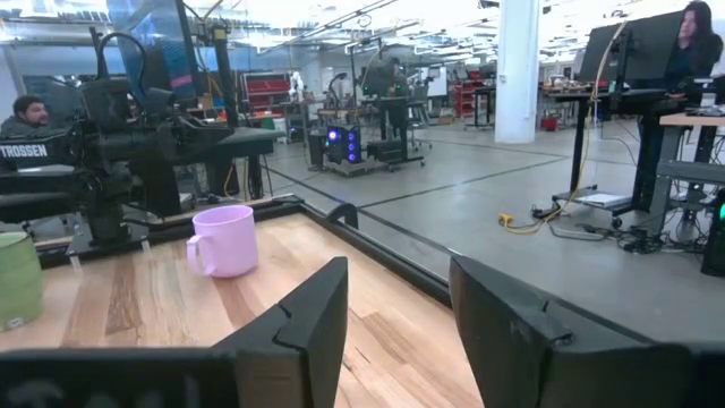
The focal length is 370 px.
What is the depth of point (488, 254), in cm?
249.8
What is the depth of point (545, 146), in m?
5.382
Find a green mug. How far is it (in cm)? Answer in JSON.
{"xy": [20, 273], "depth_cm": 44.6}
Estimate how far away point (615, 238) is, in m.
2.603
